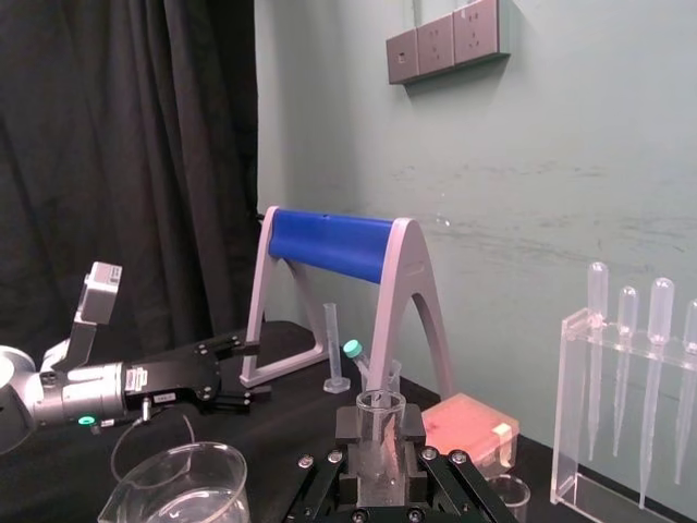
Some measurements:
Depth of point [289, 207] from the viewer? Reply in plain English.
=> Its depth is about 1401 mm.
How far into the scene is point [261, 498], counting from the camera? Reply in plain English.
=> I'd estimate 447 mm.
Point [392, 380] further away than point [528, 81]? True or false?
=> false
From the camera's point of view, which is nearer: point [283, 290] or point [607, 497]? Reply in plain English.
=> Point [607, 497] is closer.
Measure how far point [415, 340] and point [607, 497] are from each other. Reply in plain English.
=> Close to 619 mm.
the camera and point [415, 340] less than 2000 mm apart? True or false?
=> true
how far point [392, 380] from point [283, 290]
Reply in plain English.
=> About 1019 mm, straight-line.
How distant is point [261, 498] from point [289, 207]? Reply in plain English.
=> Just about 1056 mm.
